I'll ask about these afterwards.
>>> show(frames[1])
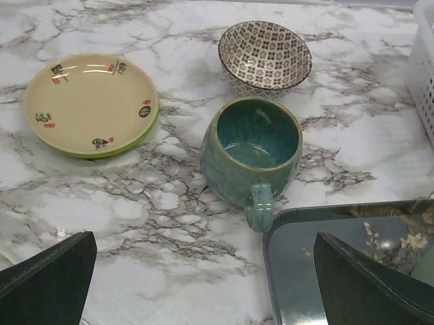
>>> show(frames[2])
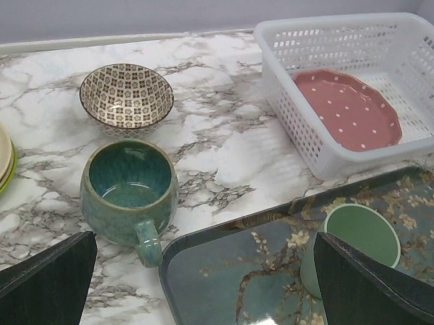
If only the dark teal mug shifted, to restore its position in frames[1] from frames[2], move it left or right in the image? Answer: right
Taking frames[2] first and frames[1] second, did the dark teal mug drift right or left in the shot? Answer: right
